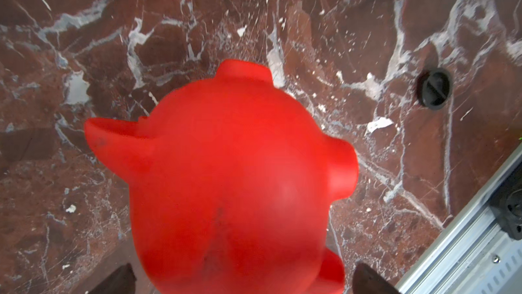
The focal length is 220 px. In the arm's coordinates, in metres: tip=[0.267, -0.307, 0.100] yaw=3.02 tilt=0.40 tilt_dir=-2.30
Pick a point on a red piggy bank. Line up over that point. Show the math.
Red piggy bank: at (235, 173)
Spot straight below the gripper: (242, 276)
Offset right in the image ≈ -0.006 m
Offset up in the image ≈ 0.046 m
Image right, in the arm's axes = (cos(yaw), sin(yaw)) = (cos(3.02), sin(3.02)) = (-0.993, 0.121)
Image up, in the arm's axes = (-sin(yaw), cos(yaw)) = (-0.121, -0.993)
Move = offset right · image right + offset up · image up = -0.006 · (-0.993, 0.121) + 0.046 · (-0.121, -0.993) = (0.000, -0.046) m
Target = tip + move = (0.267, -0.307) + (0.000, -0.046) = (0.267, -0.353) m
Distance to move = √(0.000² + (-0.046)²) = 0.046 m
Lined up before moving (within 0.02 m)? 0.046 ≥ 0.02, so no
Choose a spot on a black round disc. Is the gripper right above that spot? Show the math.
Black round disc: at (436, 80)
Spot straight below the gripper: (242, 276)
Offset right in the image ≈ 0.205 m
Offset up in the image ≈ 0.097 m
Image right, in the arm's axes = (cos(yaw), sin(yaw)) = (cos(3.02), sin(3.02)) = (-0.993, 0.121)
Image up, in the arm's axes = (-sin(yaw), cos(yaw)) = (-0.121, -0.993)
Move = offset right · image right + offset up · image up = 0.205 · (-0.993, 0.121) + 0.097 · (-0.121, -0.993) = (-0.215, -0.072) m
Target = tip + move = (0.267, -0.307) + (-0.215, -0.072) = (0.052, -0.379) m
Distance to move = √((-0.215)² + (-0.072)²) = 0.227 m
Lined up (within 0.02 m)? 0.227 ≥ 0.02, so no
